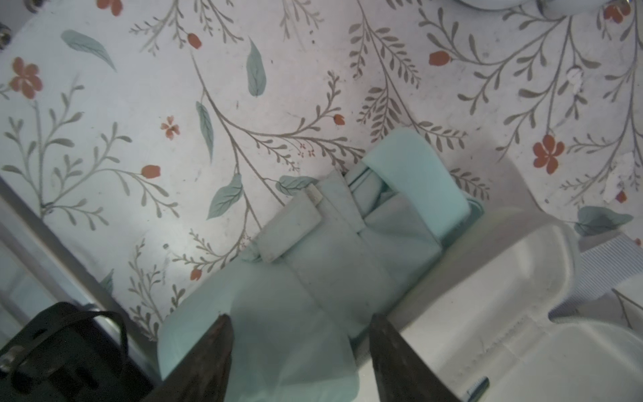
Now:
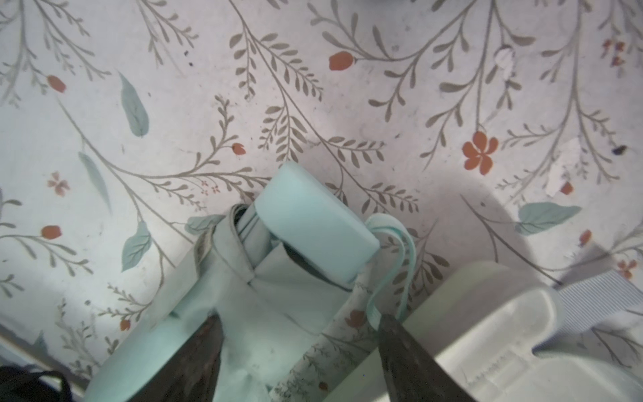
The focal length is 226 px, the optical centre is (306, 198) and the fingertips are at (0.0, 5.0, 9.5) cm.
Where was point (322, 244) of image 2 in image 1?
[431, 199]
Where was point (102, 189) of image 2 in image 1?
[209, 138]
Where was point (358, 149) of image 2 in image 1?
[443, 135]
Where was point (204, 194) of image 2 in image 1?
[300, 156]
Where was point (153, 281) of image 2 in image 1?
[234, 233]
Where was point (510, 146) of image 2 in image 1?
[574, 152]
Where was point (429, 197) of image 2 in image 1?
[500, 188]
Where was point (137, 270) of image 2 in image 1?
[222, 220]
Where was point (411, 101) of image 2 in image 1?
[494, 100]
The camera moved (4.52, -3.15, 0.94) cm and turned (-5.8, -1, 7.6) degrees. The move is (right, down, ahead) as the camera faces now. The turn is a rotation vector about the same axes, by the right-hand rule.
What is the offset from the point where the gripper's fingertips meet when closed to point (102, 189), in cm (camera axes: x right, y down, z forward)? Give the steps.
Match in image 1: (209, 138)
Lens distortion: small
Corrected for the turn = (209, 138) rotated by (5.8, 1, -7.6) degrees = (202, 127)
Parallax in x = 202 - 102 = 100 px
Pixels from centre = 202 - 306 = -104 px
Depth = (focal length * move right - pixels from centre * move ahead) / parallax = (226 * 4.52 - (-104) * 0.94) / 100 = (1021.52 - (-97.76)) / 100 = 1119.28 / 100 = 11.2 cm
Right of the camera = (x - centre x) * depth / focal length = (102 - 306) * 11.2 / 226 = -10.1 cm
Down from the camera = (y - centre y) * depth / focal length = (189 - 198) * 11.2 / 226 = -0.4 cm
From the fingertips = (right, down, depth) - fingertips = (-10.1, -0.4, 11.2) - (0.0, 5.0, 9.5) = (-10.1, -5.4, 1.7) cm
Between the fingers? no
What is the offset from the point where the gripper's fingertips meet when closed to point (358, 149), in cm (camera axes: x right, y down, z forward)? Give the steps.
Match in image 1: (443, 135)
Lens distortion: small
Corrected for the turn = (443, 135) rotated by (5.8, 1, -7.6) degrees = (442, 90)
Parallax in x = 442 - 358 = 84 px
Pixels from centre = 442 - 306 = 136 px
Depth = (focal length * move right - pixels from centre * move ahead) / parallax = (226 * 4.52 - 136 * 0.94) / 84 = (1021.52 - 127.84) / 84 = 893.68 / 84 = 10.6 cm
Right of the camera = (x - centre x) * depth / focal length = (358 - 306) * 10.6 / 226 = 2.4 cm
Down from the camera = (y - centre y) * depth / focal length = (149 - 198) * 10.6 / 226 = -2.3 cm
From the fingertips = (right, down, depth) - fingertips = (2.4, -2.3, 10.6) - (0.0, 5.0, 9.5) = (2.4, -7.3, 1.1) cm
Between the fingers? no
